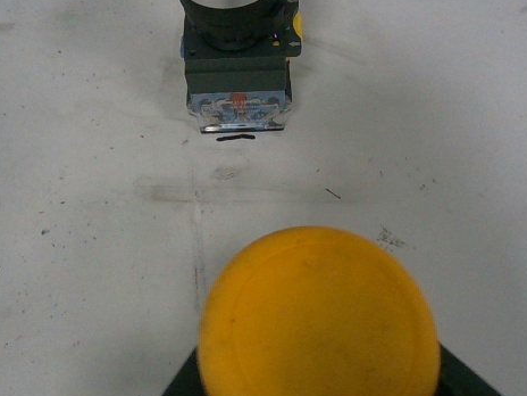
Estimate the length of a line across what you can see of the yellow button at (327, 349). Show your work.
Actual size ≈ 3.7 cm
Edges: (199, 349), (438, 349)
Size in pixels = 438 - 199 = 239 px
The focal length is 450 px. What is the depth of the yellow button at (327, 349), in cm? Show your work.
Depth = focal length · actual size / size in pixels = 450 · 3.7 / 239 = 7.0 cm
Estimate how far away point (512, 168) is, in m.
0.16
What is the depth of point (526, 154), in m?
0.16
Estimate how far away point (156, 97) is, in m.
0.18
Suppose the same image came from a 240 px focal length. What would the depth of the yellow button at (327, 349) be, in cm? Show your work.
Depth = focal length · actual size / size in pixels = 240 · 3.7 / 239 = 3.7 cm
